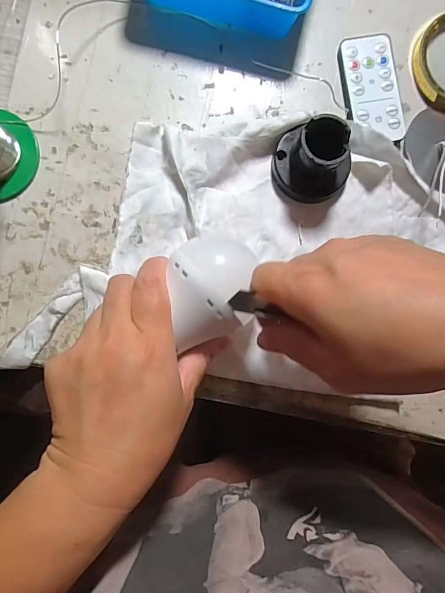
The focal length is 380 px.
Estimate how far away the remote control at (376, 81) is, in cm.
29.4
